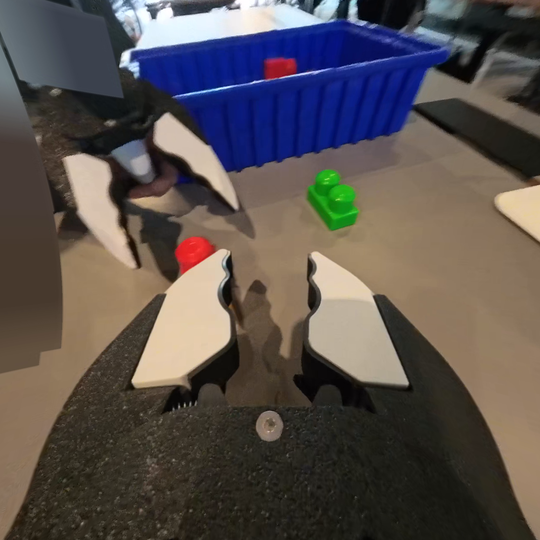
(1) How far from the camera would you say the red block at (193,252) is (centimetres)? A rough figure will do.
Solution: 17
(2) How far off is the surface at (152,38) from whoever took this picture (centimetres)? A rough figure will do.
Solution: 93
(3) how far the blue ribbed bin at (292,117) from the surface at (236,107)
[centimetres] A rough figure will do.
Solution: 8
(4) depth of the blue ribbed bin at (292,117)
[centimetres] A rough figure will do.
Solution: 30
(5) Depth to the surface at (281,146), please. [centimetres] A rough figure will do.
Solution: 33
